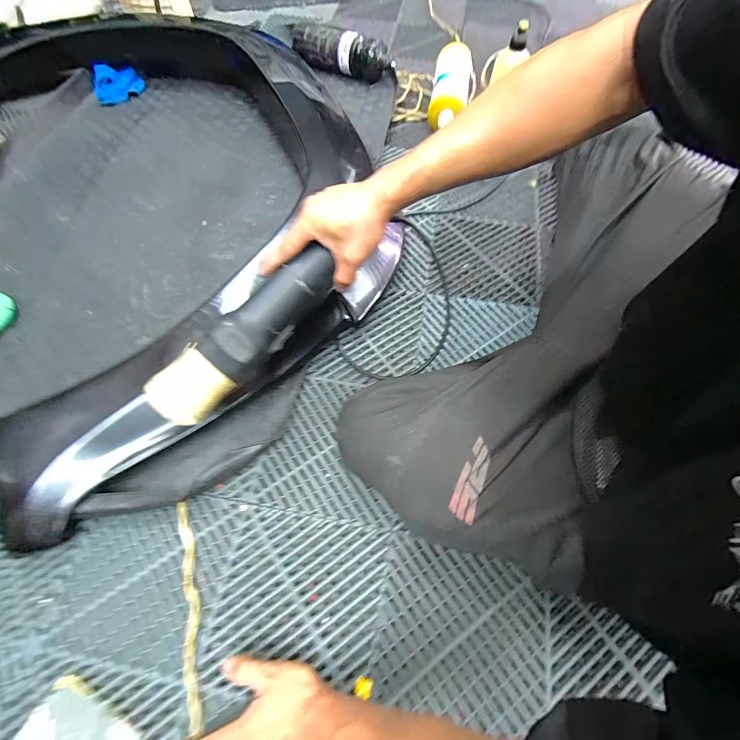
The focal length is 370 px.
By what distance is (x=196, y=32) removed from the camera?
83.9 centimetres

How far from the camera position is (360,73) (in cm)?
88.3

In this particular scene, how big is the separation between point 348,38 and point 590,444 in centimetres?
100.8

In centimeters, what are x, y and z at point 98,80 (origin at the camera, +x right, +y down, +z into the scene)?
(-66.4, -70.7, 89.5)

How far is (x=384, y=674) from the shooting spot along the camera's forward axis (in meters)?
0.421

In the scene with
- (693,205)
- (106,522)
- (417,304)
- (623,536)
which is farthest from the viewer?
(417,304)

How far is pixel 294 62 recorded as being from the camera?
885 millimetres

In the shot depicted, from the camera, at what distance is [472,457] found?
0.393 m

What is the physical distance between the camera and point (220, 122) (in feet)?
2.793

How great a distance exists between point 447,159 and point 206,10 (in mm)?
1277

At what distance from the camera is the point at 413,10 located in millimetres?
1076

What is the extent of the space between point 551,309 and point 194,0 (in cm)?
148.9

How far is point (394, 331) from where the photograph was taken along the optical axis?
2.050ft

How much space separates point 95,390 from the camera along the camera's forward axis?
0.499 metres

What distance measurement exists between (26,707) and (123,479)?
24.9 centimetres

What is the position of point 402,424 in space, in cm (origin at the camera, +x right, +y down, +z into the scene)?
(3.7, 6.1, 40.9)

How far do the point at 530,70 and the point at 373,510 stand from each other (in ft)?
1.653

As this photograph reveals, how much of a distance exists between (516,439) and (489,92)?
0.336 m

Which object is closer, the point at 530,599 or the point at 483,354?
the point at 530,599

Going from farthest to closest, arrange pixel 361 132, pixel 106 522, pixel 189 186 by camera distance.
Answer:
pixel 361 132 > pixel 189 186 > pixel 106 522

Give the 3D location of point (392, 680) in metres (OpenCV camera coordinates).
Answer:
(0.026, 0.355, 0.419)

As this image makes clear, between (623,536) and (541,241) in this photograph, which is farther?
(541,241)
